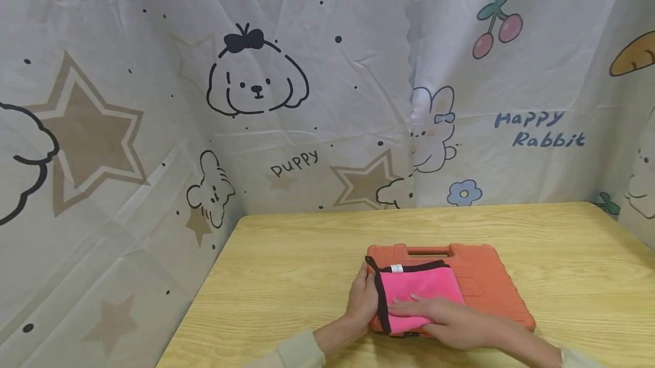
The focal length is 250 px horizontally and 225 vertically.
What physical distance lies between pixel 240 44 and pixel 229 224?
1.733ft

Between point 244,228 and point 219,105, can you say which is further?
point 244,228

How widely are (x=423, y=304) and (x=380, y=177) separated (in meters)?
0.37

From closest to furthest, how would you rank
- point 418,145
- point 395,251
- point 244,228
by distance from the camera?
point 395,251, point 418,145, point 244,228

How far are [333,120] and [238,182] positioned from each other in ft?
1.15

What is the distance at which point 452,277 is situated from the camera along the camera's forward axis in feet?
1.51

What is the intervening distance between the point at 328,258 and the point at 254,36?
56.8cm

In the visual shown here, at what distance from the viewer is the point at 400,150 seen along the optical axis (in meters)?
0.64

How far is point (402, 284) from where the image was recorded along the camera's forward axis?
465mm

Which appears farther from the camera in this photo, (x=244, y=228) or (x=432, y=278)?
(x=244, y=228)

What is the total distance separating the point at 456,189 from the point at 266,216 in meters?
0.57

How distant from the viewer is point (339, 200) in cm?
74.0

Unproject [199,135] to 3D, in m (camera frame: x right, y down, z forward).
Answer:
(-0.345, -0.141, 0.656)

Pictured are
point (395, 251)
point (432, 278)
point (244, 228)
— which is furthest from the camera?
point (244, 228)

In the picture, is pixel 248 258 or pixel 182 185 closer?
pixel 182 185

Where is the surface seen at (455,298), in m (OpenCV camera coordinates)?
(0.210, 0.218, 0.438)

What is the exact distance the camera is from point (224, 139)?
657 mm

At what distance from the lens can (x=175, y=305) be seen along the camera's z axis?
0.53 m

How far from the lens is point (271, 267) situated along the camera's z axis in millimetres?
623

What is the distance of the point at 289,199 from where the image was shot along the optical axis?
29.92 inches

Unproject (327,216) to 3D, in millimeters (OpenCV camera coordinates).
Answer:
(-18, 107, 764)

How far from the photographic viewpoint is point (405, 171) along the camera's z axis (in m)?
0.68

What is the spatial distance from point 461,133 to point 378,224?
33.7 cm
